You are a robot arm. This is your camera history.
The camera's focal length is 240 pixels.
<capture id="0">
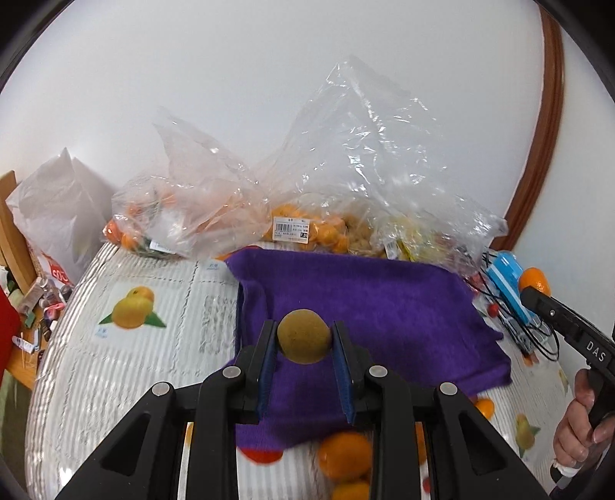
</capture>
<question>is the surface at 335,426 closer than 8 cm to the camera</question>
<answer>no</answer>
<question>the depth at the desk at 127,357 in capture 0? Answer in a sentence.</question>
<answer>The z-distance from the camera to the desk at 127,357 in capture 0 is 17.5 cm.</answer>
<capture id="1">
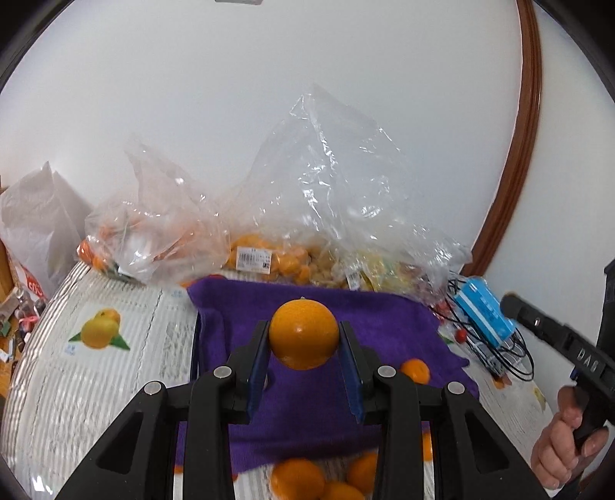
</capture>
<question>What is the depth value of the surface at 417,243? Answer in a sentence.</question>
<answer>Measured from the camera, the surface at 417,243 is 26.6 cm away.</answer>
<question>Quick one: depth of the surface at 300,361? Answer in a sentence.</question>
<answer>The distance from the camera to the surface at 300,361 is 10.3 cm.</answer>
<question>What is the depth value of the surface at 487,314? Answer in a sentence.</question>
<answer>The distance between the lens and the surface at 487,314 is 36.6 cm.</answer>
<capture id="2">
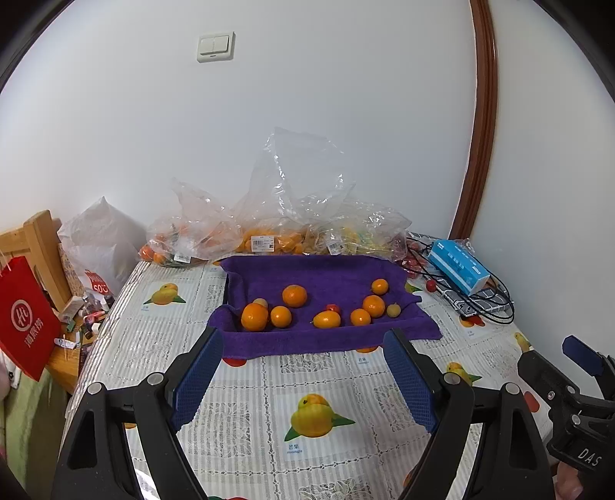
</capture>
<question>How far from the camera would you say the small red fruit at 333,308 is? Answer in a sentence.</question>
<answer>The depth at the small red fruit at 333,308 is 38.6 cm.</answer>
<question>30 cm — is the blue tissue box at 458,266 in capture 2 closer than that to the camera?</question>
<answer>no</answer>
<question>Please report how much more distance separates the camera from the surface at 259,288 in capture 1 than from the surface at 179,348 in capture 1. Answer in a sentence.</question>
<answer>Taking the surface at 179,348 in capture 1 as the reference, the surface at 259,288 in capture 1 is farther away by 7.8 cm.</answer>
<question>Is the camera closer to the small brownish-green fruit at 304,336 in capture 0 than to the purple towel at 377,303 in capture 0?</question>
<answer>yes</answer>
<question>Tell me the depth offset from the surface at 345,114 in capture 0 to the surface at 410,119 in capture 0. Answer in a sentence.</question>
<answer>From the camera, the surface at 410,119 in capture 0 is more distant than the surface at 345,114 in capture 0 by 5.6 cm.</answer>
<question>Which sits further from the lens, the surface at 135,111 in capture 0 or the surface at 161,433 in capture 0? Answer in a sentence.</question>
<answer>Of the surface at 161,433 in capture 0 and the surface at 135,111 in capture 0, the more remote from the camera is the surface at 135,111 in capture 0.</answer>
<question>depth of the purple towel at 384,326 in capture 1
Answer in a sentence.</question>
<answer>The purple towel at 384,326 in capture 1 sits 34.6 cm from the camera.</answer>
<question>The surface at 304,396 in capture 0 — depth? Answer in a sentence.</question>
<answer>Seen from the camera, the surface at 304,396 in capture 0 lies at a depth of 19.2 cm.</answer>
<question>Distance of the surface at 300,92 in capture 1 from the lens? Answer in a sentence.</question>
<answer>Along the camera's viewing axis, the surface at 300,92 in capture 1 is 33.1 cm out.</answer>
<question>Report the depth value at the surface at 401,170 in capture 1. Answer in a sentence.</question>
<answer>The z-distance from the camera to the surface at 401,170 in capture 1 is 30.2 cm.</answer>
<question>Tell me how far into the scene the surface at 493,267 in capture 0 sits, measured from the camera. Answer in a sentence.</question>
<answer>In camera coordinates, the surface at 493,267 in capture 0 has a depth of 38.1 cm.</answer>
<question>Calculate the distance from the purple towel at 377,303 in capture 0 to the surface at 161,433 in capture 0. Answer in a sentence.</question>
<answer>The real-world distance between the purple towel at 377,303 in capture 0 and the surface at 161,433 in capture 0 is approximately 29.3 cm.</answer>
